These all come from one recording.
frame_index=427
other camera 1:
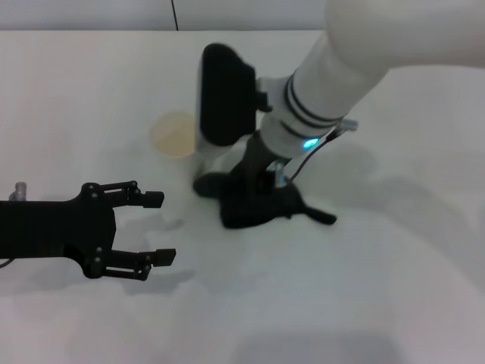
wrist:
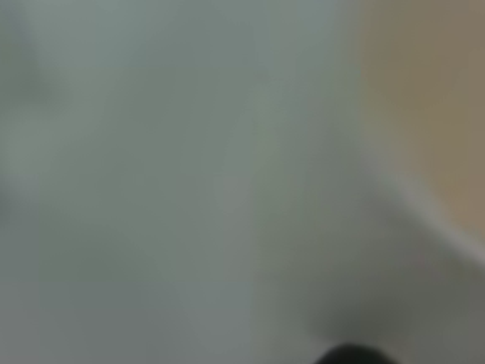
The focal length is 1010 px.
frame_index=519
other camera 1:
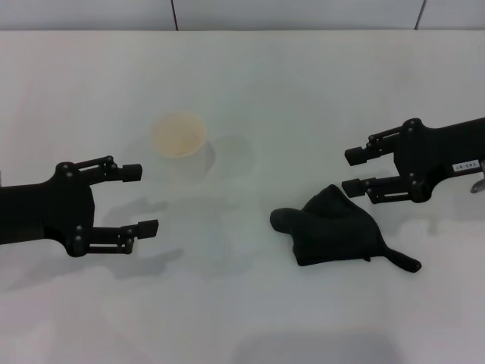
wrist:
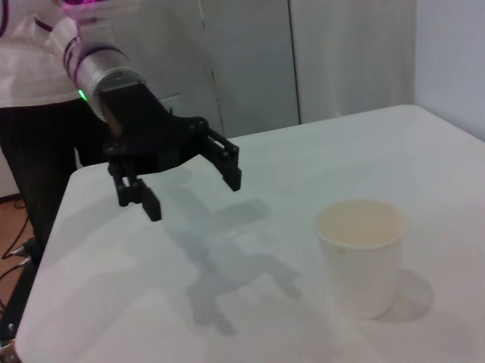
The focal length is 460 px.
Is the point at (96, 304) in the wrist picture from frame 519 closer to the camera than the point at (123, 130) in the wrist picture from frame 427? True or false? False.
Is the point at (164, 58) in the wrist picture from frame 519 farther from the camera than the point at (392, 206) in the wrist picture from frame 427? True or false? True.
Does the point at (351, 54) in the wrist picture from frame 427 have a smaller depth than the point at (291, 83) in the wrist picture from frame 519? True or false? True.
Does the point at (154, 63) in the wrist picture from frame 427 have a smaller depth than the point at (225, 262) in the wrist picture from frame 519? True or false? True.
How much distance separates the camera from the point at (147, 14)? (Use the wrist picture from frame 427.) Approx. 24.5 centimeters.
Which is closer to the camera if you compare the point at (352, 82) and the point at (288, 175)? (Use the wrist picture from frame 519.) The point at (288, 175).
